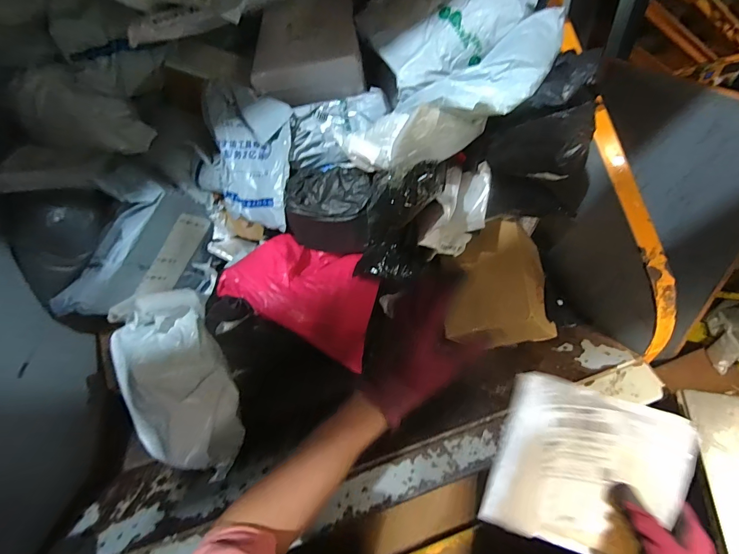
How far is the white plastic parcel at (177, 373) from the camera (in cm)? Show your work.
Edge pixels: (142, 297), (212, 480)
Physical size ≈ 31.2 cm
Apparent size = √((212 - 142)² + (480 - 297)²) = 196 px
Focal length ≈ 370 px
Depth = focal length × physical size / apparent size = 370 × 31.2 / 196 = 58.9 cm
